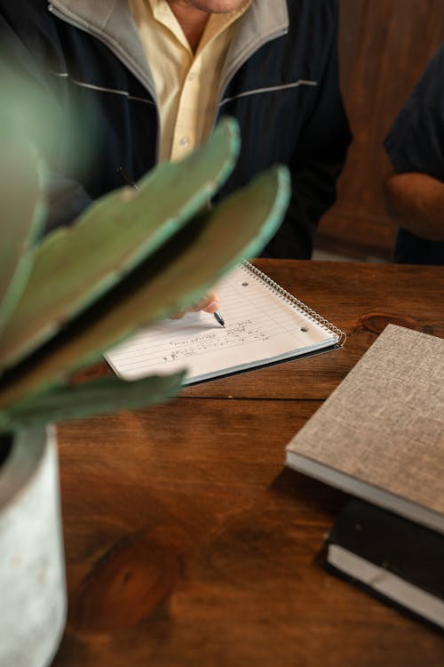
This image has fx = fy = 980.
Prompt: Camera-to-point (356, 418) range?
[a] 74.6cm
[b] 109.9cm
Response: [a]

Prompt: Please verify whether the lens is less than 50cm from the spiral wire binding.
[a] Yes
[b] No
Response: [b]

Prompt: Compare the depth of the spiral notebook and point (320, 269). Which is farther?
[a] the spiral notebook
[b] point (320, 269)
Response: [b]

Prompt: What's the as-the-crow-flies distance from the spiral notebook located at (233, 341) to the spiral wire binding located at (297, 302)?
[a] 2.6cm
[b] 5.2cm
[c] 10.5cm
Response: [c]

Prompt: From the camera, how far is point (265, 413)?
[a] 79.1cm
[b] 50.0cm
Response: [a]

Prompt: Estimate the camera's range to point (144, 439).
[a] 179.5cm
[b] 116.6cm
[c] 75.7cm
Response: [c]

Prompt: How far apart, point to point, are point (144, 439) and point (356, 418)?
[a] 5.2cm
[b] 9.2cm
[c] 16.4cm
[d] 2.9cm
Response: [c]

